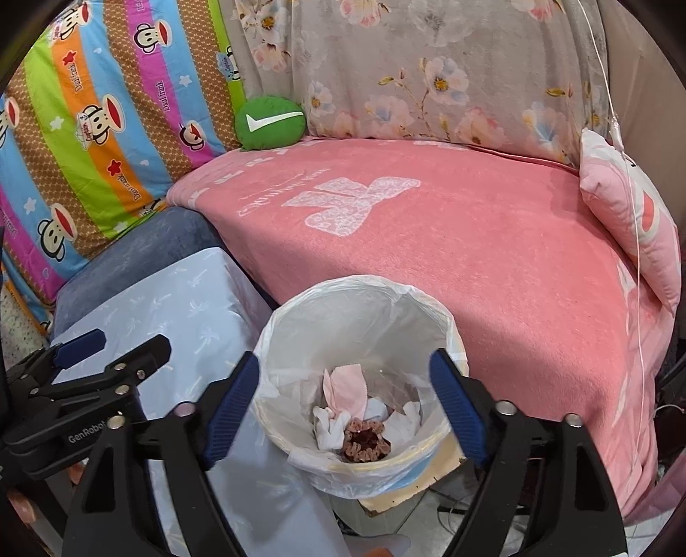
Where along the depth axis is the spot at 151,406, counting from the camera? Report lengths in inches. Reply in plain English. Close to 11 inches.
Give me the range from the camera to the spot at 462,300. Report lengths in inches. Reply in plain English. Roughly 12 inches from the viewpoint.
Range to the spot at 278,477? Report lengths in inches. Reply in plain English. 8 inches.
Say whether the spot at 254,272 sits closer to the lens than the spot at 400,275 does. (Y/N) N
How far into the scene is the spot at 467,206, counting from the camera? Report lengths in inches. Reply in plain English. 18 inches.
